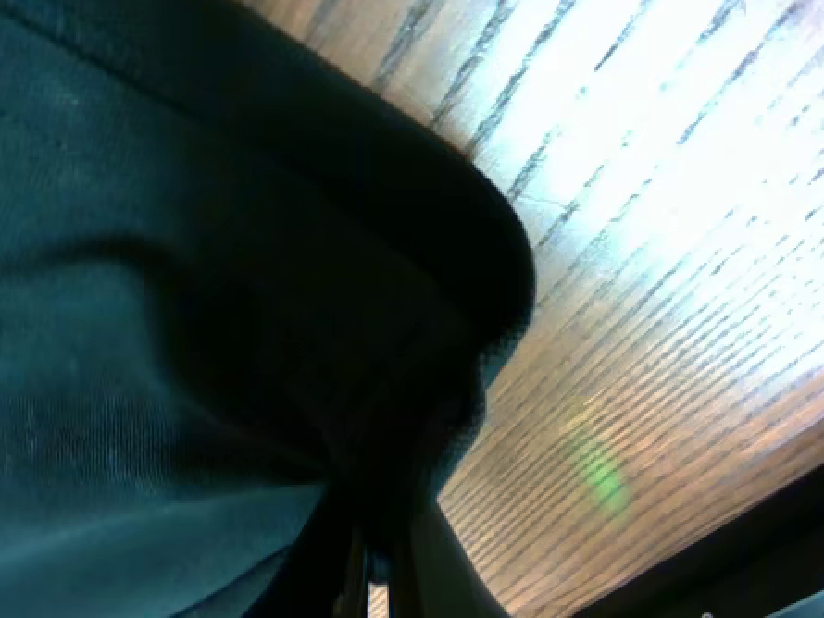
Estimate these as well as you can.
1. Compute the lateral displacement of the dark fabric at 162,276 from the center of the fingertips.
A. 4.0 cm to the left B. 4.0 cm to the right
A. 4.0 cm to the left
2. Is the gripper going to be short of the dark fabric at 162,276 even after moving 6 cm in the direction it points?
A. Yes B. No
B. No
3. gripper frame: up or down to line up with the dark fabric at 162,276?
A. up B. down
A. up
